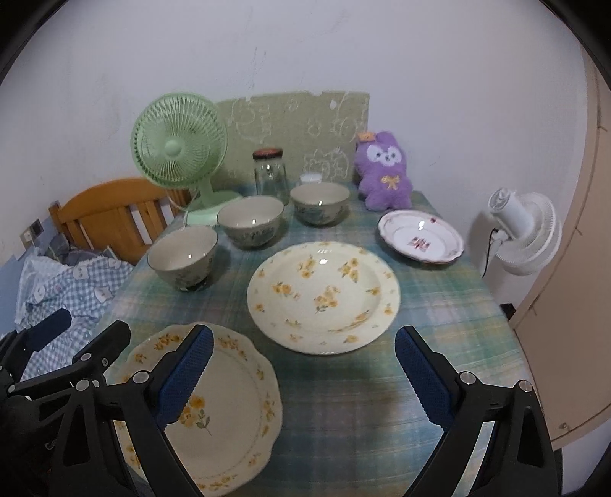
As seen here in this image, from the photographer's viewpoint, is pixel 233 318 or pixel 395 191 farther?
pixel 395 191

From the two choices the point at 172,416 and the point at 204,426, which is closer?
the point at 172,416

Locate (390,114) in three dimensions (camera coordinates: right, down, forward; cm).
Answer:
(23.3, -39.7, 51.1)

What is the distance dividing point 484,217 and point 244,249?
0.828 meters

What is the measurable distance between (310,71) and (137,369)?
702 millimetres

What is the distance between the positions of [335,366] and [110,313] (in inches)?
15.87

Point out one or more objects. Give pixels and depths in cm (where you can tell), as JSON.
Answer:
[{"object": "plaid tablecloth", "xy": [343, 401], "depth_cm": 22.2}, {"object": "white fan", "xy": [523, 233]}, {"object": "red motif", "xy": [420, 242], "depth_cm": 42.4}]

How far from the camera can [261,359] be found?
0.233 metres

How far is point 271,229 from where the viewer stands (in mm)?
403

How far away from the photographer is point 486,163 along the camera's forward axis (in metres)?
0.545

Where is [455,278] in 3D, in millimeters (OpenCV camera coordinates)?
(265, 29, 349)

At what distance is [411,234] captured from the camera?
44.5 centimetres

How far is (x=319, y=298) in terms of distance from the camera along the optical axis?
1.093 ft

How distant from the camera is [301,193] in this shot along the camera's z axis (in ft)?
1.629

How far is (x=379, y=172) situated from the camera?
1.653 ft

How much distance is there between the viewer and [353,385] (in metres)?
0.236

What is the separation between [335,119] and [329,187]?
8.45 inches

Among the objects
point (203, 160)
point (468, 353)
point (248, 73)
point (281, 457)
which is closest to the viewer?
point (281, 457)
